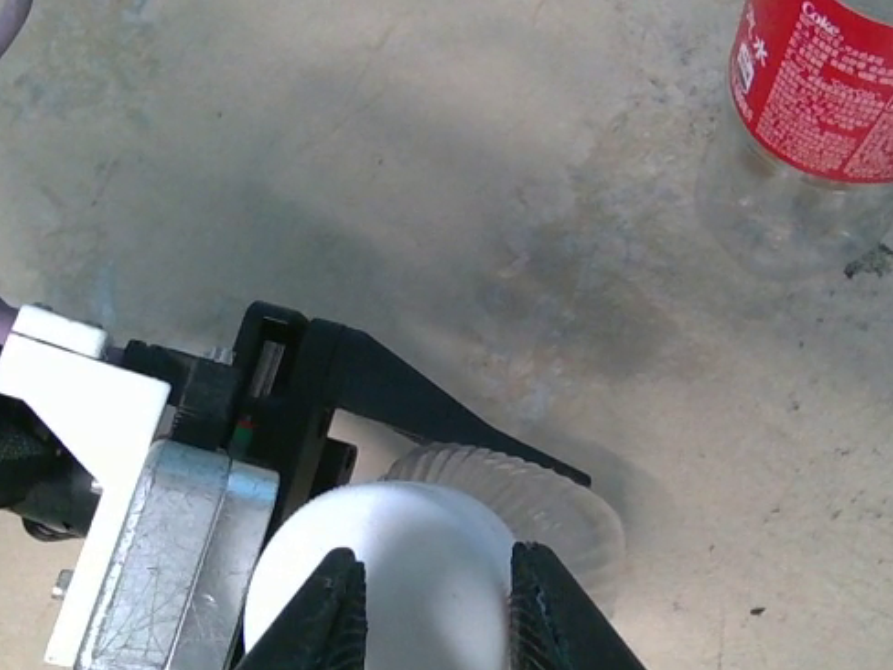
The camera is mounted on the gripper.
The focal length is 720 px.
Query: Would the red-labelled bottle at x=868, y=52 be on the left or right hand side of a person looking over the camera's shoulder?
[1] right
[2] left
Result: 1
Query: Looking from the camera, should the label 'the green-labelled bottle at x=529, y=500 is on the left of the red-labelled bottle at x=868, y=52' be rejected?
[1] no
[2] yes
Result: 1
